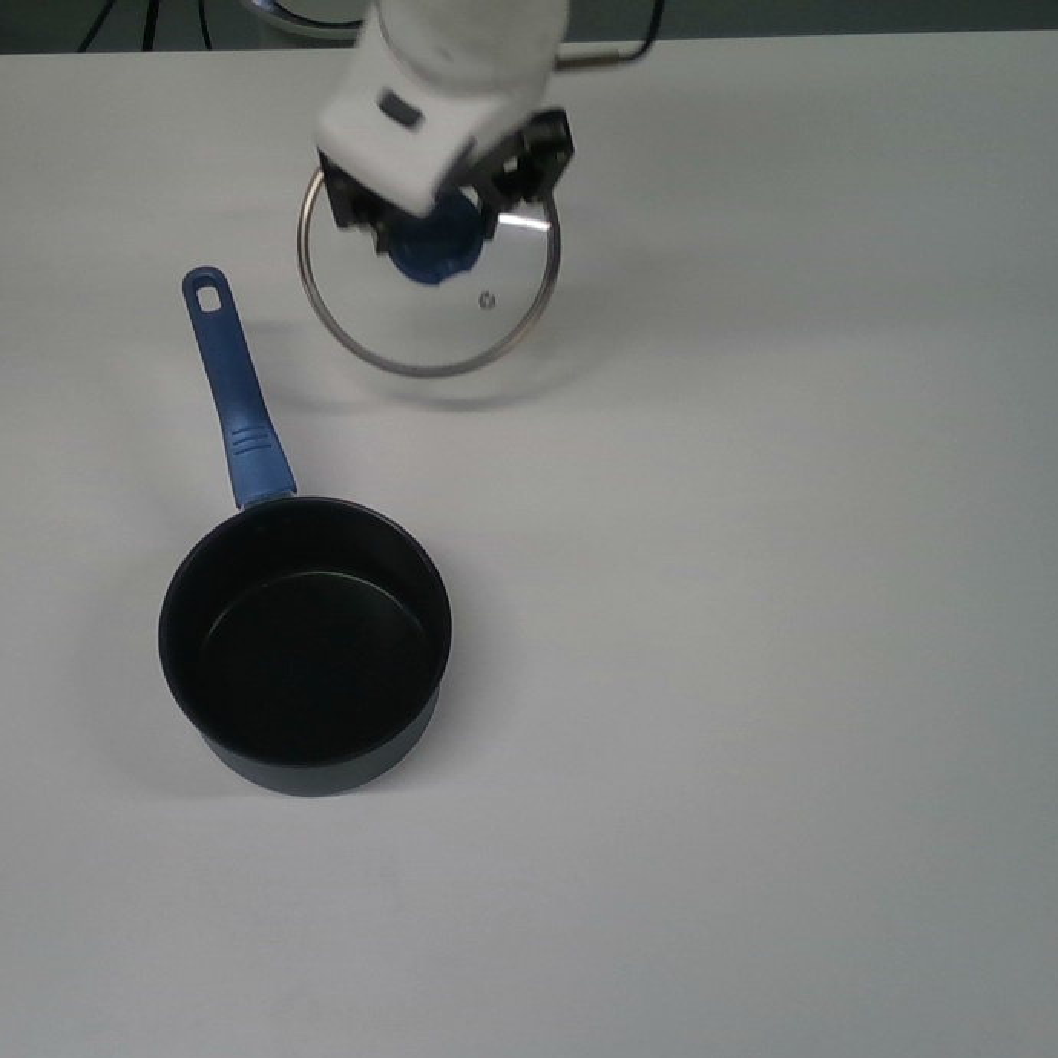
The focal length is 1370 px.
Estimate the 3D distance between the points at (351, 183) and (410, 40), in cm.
14.8
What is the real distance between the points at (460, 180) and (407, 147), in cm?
9.1
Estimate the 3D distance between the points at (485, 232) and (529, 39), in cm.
23.5
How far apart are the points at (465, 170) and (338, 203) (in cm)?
9.1
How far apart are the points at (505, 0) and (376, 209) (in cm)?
23.3
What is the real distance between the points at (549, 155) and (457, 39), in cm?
17.1
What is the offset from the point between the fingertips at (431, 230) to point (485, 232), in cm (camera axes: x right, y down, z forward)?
3.3, 0.3, -0.8
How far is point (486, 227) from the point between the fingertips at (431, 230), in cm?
3.6
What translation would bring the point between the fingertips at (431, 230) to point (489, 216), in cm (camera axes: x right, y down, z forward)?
3.5, -0.2, -2.5
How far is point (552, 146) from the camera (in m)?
0.75
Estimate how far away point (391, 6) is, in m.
0.60
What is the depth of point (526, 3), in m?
0.56
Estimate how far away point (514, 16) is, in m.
0.57
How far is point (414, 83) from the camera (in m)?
0.62
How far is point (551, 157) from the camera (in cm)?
75.8
